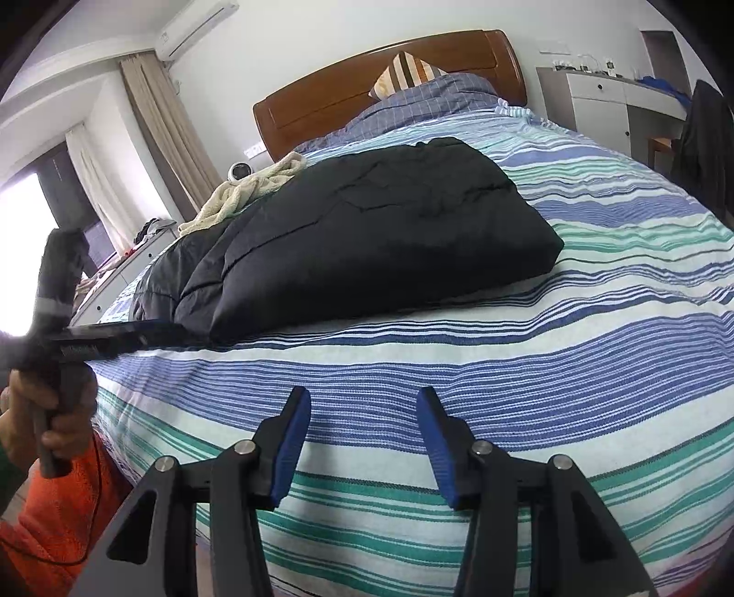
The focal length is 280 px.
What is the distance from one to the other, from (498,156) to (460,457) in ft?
1.625

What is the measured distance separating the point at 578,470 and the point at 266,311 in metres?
0.194

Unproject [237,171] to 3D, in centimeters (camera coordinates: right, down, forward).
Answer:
(-98.9, -114.5, 186.3)

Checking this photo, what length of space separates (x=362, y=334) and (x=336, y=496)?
0.096 m

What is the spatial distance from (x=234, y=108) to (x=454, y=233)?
2.434m

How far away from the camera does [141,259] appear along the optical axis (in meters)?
1.599

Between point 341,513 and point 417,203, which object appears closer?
point 341,513

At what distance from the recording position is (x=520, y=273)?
146mm

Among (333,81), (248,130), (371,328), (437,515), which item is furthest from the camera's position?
(248,130)

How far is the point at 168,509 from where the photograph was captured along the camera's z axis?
0.046 m

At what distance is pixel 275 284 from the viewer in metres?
0.179

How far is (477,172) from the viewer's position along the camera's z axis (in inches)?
7.19

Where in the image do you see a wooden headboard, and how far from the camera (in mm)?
(348, 98), 1379 mm

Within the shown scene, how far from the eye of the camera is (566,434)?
84 mm

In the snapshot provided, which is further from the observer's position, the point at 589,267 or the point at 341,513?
the point at 589,267

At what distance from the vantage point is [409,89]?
3.840 feet

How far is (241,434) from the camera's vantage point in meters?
0.139

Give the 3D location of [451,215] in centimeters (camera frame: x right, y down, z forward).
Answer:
(5.6, -6.4, 16.2)

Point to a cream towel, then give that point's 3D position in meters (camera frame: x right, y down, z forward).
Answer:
(257, 188), at (-0.368, -0.446, 0.866)
